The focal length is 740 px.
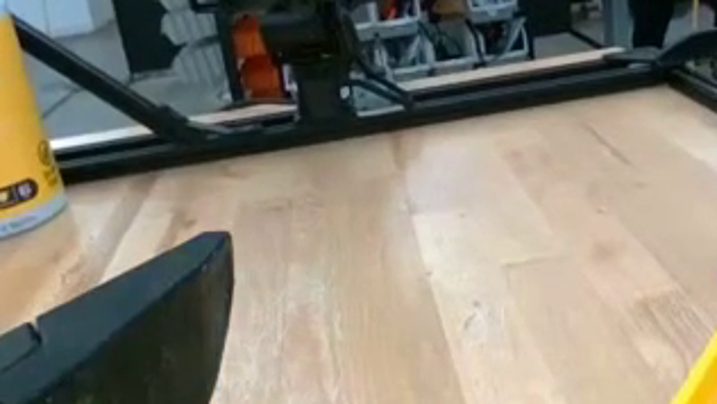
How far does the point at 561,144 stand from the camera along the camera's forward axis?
0.66 meters

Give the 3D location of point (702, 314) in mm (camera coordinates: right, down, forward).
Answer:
(187, 61, 395)

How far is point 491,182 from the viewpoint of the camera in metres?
0.60

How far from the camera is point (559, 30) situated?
3.81 metres

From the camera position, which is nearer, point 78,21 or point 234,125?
point 234,125

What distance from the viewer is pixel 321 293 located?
0.49 m

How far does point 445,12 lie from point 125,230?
1883 mm

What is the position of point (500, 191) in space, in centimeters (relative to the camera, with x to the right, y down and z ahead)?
(11.5, -0.9, 58.7)

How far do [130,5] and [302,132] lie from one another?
3.93 m

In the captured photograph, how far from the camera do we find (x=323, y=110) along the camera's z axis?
758 millimetres

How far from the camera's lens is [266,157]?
0.76 meters

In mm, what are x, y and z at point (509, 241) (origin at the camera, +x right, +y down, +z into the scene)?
(105, 27, 509)

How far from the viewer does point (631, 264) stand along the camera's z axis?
45.4 cm

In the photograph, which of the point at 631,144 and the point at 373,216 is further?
the point at 631,144

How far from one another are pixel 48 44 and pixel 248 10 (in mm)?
265

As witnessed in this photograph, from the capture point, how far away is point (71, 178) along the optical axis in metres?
0.77

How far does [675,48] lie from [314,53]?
37.8cm

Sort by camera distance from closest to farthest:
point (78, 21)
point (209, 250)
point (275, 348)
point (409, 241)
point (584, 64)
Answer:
1. point (209, 250)
2. point (275, 348)
3. point (409, 241)
4. point (584, 64)
5. point (78, 21)

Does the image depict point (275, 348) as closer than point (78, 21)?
Yes

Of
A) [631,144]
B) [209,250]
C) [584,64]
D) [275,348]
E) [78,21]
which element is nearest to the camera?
[209,250]

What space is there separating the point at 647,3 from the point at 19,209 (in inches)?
94.90

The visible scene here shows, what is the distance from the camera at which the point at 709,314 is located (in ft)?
1.29

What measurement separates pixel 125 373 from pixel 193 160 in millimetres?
706
